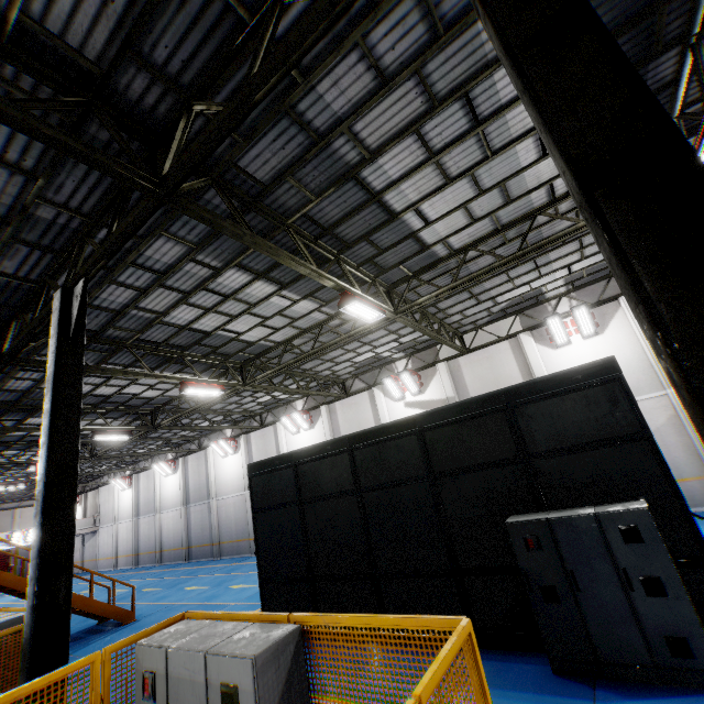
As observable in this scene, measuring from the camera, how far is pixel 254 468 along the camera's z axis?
10906 millimetres

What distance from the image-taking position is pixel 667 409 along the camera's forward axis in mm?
13000

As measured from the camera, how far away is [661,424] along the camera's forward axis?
513 inches

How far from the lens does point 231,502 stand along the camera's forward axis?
2566 centimetres

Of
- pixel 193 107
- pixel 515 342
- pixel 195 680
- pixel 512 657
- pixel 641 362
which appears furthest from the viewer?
pixel 515 342

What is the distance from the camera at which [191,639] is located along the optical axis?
382 cm

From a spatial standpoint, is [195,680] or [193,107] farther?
[193,107]

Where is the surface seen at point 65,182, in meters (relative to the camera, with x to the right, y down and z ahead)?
(-4.95, -2.94, 6.08)

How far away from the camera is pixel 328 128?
20.2 ft

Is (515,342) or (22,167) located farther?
(515,342)

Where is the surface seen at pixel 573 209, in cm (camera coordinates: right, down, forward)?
(619, -398, 983)

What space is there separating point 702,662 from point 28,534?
44876 millimetres

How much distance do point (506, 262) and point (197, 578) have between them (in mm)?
22616

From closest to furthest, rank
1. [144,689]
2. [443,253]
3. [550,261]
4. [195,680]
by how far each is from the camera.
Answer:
[195,680] → [144,689] → [443,253] → [550,261]

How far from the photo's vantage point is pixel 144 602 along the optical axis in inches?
662

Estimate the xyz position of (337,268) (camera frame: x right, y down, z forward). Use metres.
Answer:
(-0.43, -2.42, 10.27)

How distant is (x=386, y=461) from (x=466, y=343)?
35.9 ft

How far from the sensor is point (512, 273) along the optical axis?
506 inches

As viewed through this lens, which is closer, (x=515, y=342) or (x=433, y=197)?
(x=433, y=197)

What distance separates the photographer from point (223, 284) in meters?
9.84

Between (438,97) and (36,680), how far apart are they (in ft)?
30.4

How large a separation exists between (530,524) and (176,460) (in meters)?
31.3

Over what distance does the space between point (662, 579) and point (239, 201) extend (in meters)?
9.32
